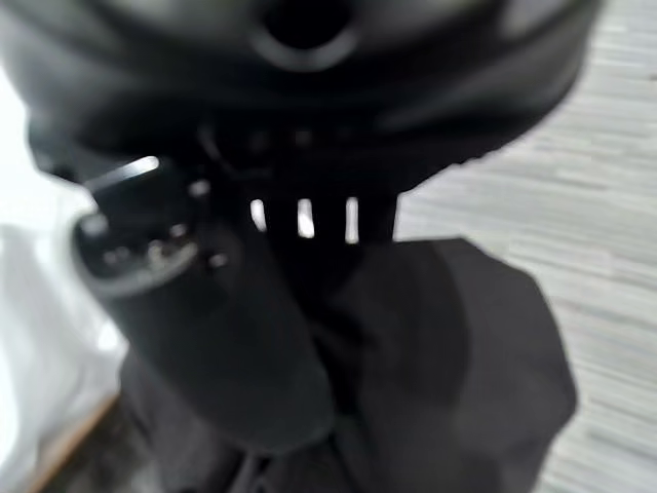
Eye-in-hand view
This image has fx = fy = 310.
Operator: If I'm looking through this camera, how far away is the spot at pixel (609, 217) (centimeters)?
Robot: Around 77.4cm.
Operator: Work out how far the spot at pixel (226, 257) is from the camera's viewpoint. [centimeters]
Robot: 6.4cm, roughly.
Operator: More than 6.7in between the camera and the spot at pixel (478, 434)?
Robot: Nope.
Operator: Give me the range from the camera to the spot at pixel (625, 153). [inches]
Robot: 35.2in, roughly.
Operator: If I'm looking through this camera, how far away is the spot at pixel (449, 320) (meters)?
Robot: Close to 0.087m.
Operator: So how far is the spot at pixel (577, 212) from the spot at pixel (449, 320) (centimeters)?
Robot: It comes to 95.3cm.
